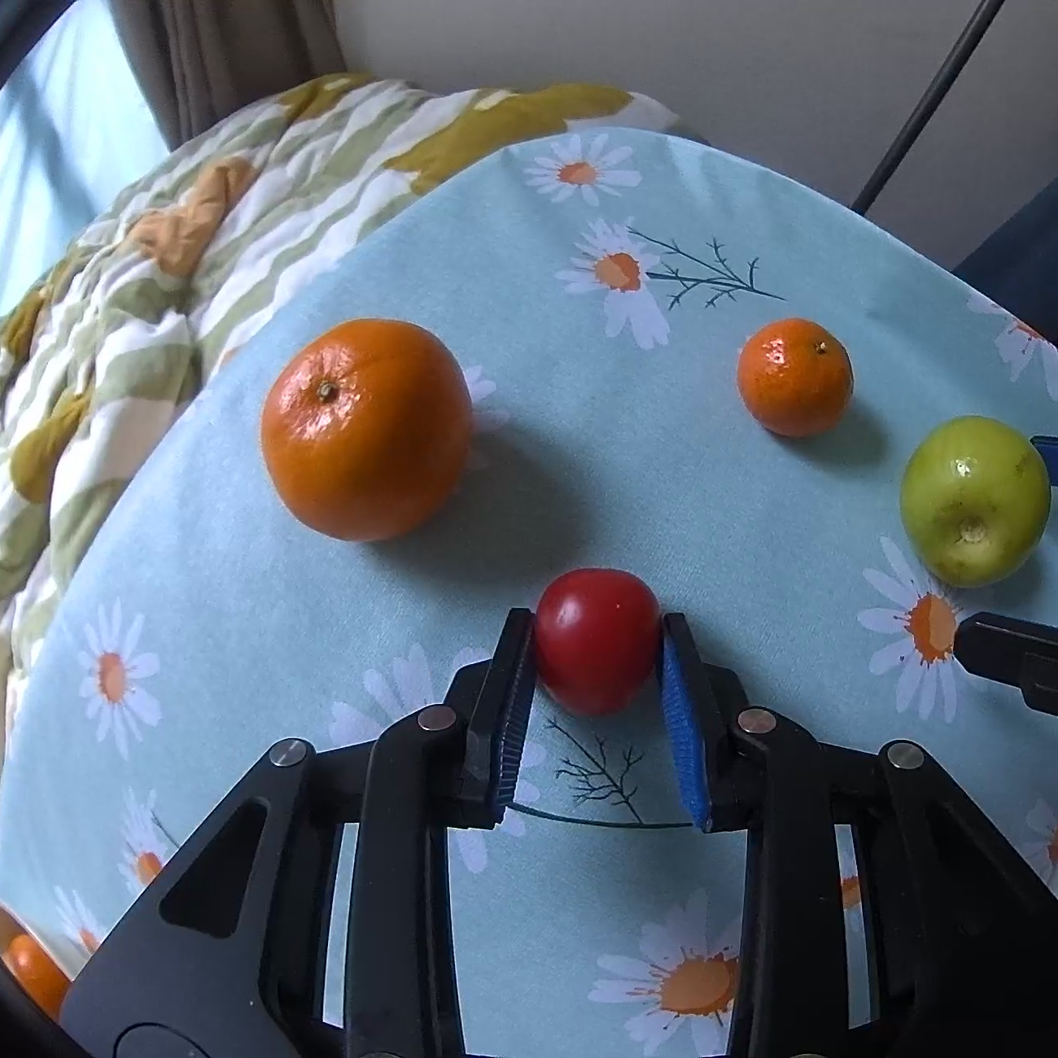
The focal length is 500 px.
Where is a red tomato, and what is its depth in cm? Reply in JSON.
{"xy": [596, 651], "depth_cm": 10.2}
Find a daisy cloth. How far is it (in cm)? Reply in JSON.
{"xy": [683, 505], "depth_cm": 14.4}
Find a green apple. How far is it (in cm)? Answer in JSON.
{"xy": [973, 499], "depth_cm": 11.0}
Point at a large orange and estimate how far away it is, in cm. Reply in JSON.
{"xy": [365, 428], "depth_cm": 10.1}
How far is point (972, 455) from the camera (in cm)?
11.1
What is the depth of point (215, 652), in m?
0.12
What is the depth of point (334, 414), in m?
0.10
